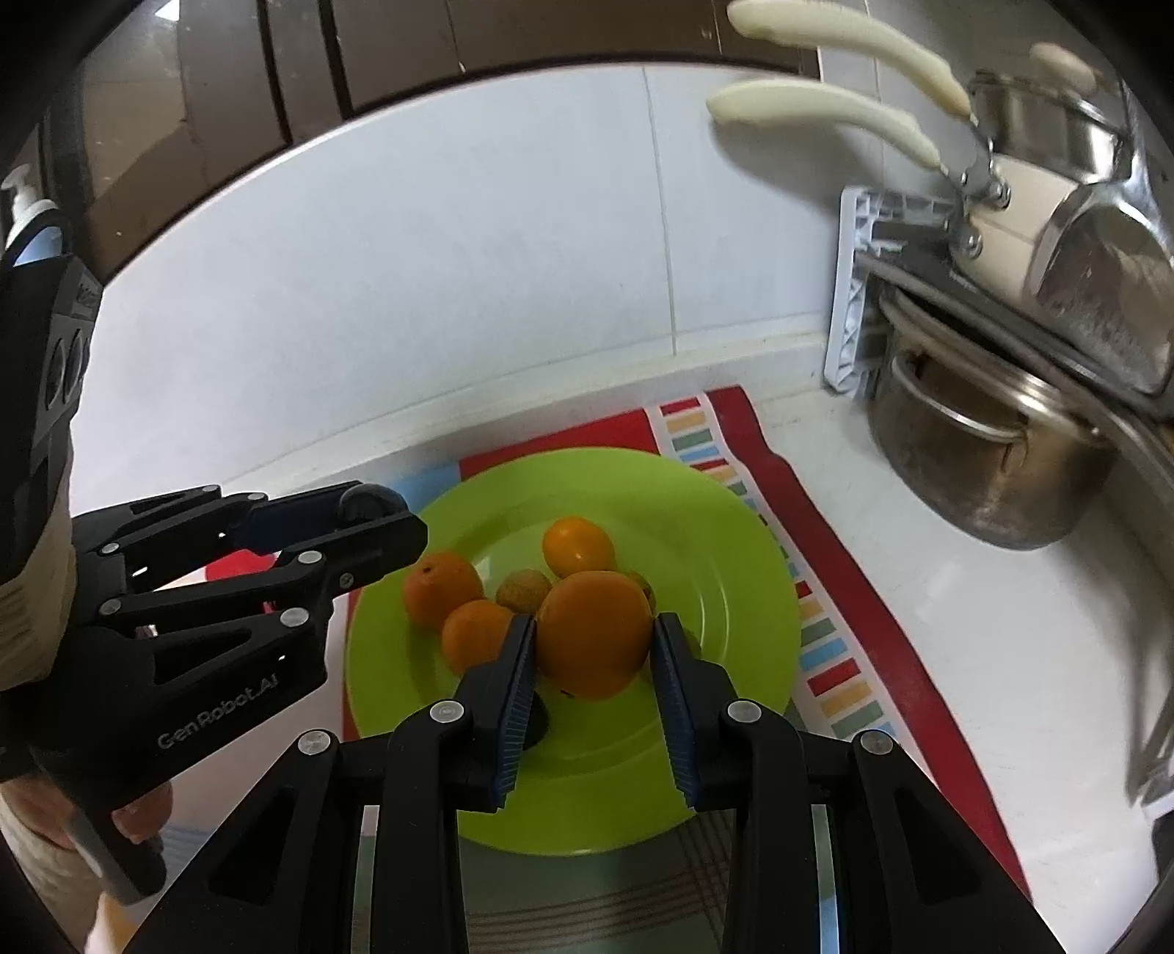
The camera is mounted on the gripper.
**Jaw opening for the big round orange at pixel <593, 621>, in millimetres? Format: JSON**
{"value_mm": 30}

**the depth at the green plate, in millimetres? Format: JSON**
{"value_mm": 150}

**Any idea how far the small orange at pixel <577, 544> is from the green plate at pixel <596, 787>, in millimetres? Format: JSON**
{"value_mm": 109}

**Is the big round orange at pixel <593, 621> nearer the camera than the small orange at pixel <577, 544>, or is it the reverse? Format: JSON**
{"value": "big round orange"}

